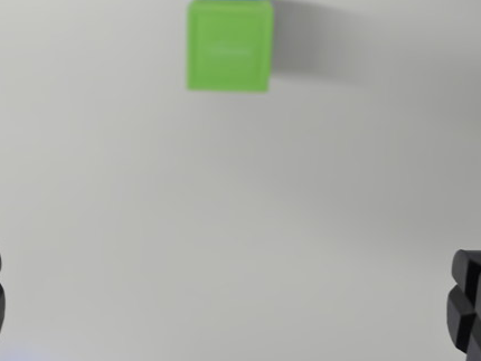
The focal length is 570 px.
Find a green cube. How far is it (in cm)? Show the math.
Location: (230, 28)
Edge pixels: (188, 42), (271, 44)
Apparent size = sqrt((271 - 188)**2 + (44 - 42)**2) = 83 px
Physical size ~ 5.2 cm
Distance = focal length * physical size / apparent size = 570 * 5.2 / 83 = 35.7 cm
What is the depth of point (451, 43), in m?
0.459
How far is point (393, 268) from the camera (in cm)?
51.7
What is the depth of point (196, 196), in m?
0.497
